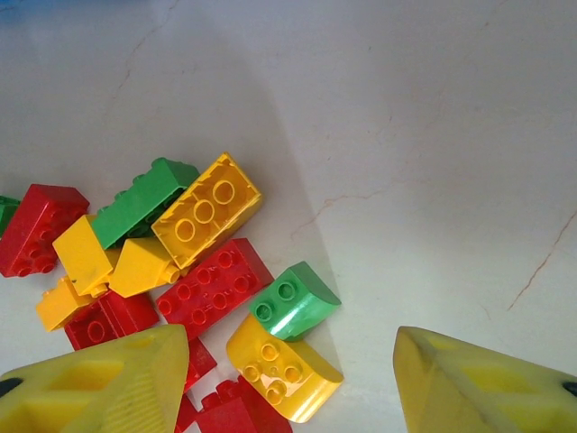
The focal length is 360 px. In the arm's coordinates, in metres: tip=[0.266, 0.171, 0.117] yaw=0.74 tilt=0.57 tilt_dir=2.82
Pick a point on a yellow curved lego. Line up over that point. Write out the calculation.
Yellow curved lego: pixel (283, 365)
Going straight down, the gripper lands at: (347, 283)
Error right in the picture ≈ -0.030 m
Error up in the picture ≈ -0.042 m
Picture right, in the arm's axes = (cos(yaw), sin(yaw)) = (cos(0.74), sin(0.74)) = (0.738, 0.674)
Picture up, in the arm's axes = (-sin(yaw), cos(yaw)) = (-0.674, 0.738)
Move = error right × picture right + error up × picture up = -0.030 × (0.738, 0.674) + (-0.042) × (-0.674, 0.738) = (0.006, -0.051) m
Goal = tip + move = (0.266, 0.171) + (0.006, -0.051) = (0.272, 0.120) m
Length of the move = √(0.006² + (-0.051)²) = 0.051 m
Lined up already (within 0.02 m)? 0.051 ≥ 0.02, so no
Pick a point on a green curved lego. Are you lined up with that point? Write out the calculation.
Green curved lego: pixel (293, 299)
Going straight down, the gripper lands at: (347, 283)
Error right in the picture ≈ -0.022 m
Error up in the picture ≈ -0.005 m
Picture right, in the arm's axes = (cos(yaw), sin(yaw)) = (cos(0.74), sin(0.74)) = (0.738, 0.674)
Picture up, in the arm's axes = (-sin(yaw), cos(yaw)) = (-0.674, 0.738)
Move = error right × picture right + error up × picture up = -0.022 × (0.738, 0.674) + (-0.005) × (-0.674, 0.738) = (-0.013, -0.019) m
Goal = tip + move = (0.266, 0.171) + (-0.013, -0.019) = (0.253, 0.152) m
Length of the move = √((-0.013)² + (-0.019)²) = 0.023 m
Lined up (within 0.02 m)? 0.023 ≥ 0.02, so no
